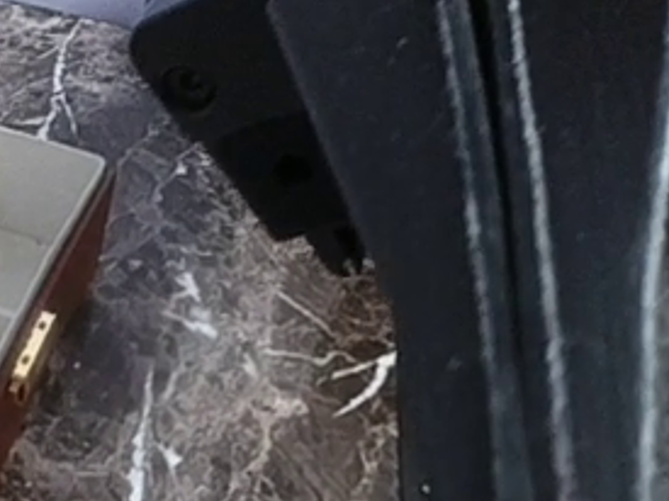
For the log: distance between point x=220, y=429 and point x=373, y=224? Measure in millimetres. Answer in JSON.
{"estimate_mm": 297}
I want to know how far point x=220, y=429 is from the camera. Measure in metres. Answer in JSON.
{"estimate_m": 0.351}
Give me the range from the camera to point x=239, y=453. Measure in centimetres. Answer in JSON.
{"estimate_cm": 34.5}
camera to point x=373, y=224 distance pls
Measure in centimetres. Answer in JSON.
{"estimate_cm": 7.0}
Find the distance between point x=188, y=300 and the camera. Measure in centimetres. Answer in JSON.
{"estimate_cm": 40.4}
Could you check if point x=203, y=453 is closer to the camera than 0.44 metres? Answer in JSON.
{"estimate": true}
